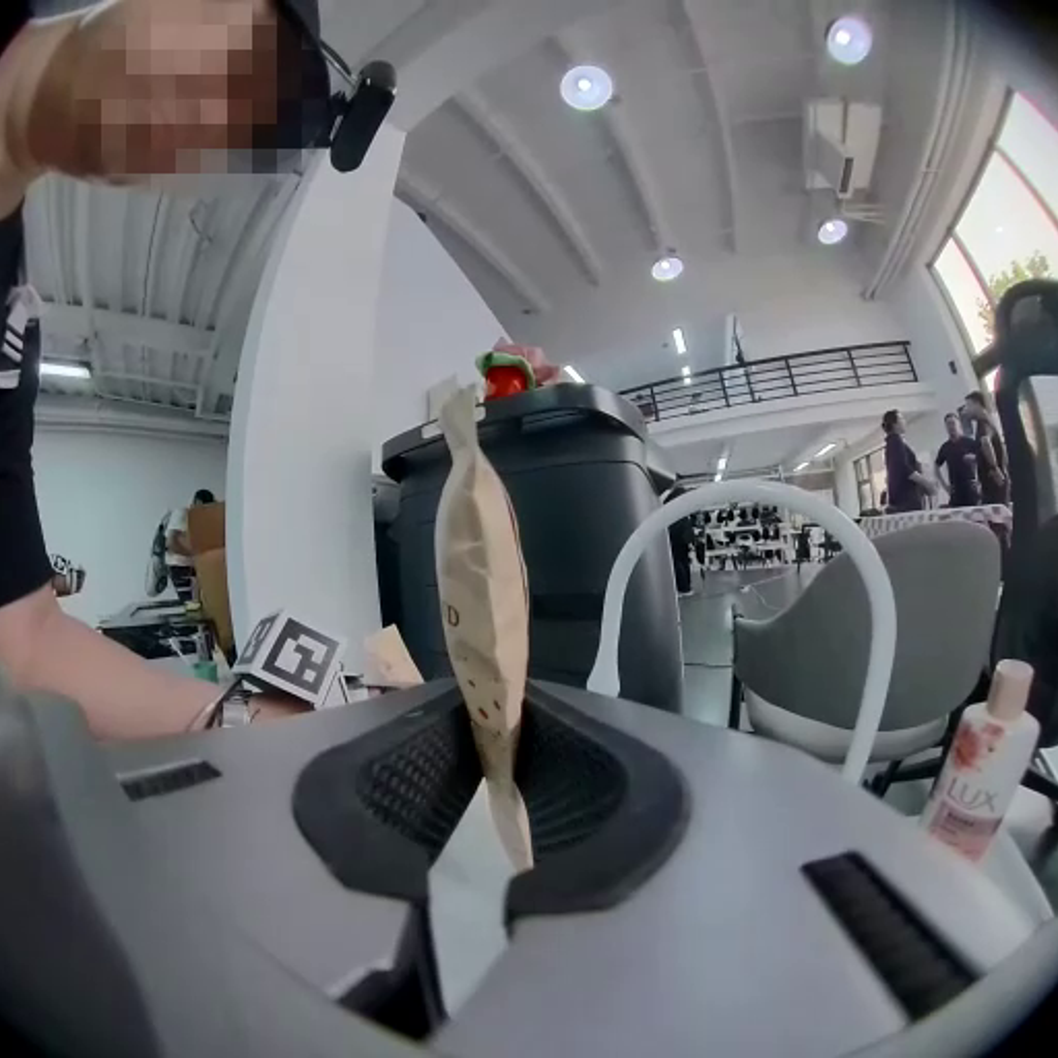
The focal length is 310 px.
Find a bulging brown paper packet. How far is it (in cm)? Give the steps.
Pixel: (478, 552)
Endpoints: (444, 635), (528, 624)
Size in the image = √((528 - 444)² + (635 - 624)²) = 85 px
Physical size ≈ 2.5 cm
Distance from the camera = focal length × physical size / size in the image = 310 × 2.5 / 85 = 9.1 cm
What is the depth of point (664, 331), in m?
4.79
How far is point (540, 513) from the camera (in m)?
0.48
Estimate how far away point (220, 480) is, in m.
2.85
